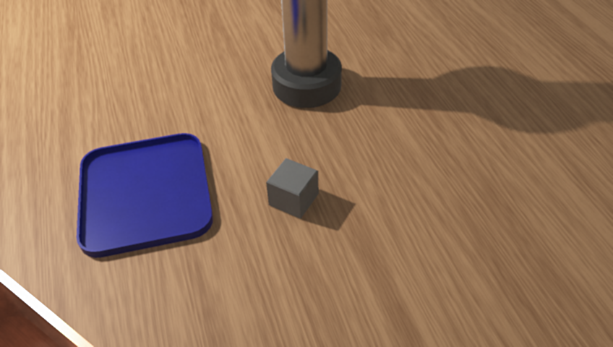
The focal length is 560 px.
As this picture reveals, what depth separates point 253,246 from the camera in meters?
0.525

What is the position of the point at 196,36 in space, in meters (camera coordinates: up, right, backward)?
(0.185, -0.149, -0.761)

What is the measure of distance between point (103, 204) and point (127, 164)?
5.6 centimetres

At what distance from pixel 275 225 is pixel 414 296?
145mm

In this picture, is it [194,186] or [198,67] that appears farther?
[198,67]

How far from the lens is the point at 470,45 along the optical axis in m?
0.732

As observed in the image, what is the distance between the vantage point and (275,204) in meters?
0.550

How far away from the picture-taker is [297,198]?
1.717ft

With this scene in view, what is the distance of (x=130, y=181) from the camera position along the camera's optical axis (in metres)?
0.580

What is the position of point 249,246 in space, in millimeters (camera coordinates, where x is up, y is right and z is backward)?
(-68, -53, -525)

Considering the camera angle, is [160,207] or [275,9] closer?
[160,207]

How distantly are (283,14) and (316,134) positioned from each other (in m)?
0.133

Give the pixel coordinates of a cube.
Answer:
(293, 188)

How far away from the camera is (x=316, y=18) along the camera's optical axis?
0.588m

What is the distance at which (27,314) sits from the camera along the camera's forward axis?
0.453 m

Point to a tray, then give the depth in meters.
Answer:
(142,195), 0.567 meters

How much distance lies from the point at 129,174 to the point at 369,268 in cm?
26.7

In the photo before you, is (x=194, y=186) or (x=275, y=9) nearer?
(x=194, y=186)

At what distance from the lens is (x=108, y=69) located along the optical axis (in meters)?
0.716
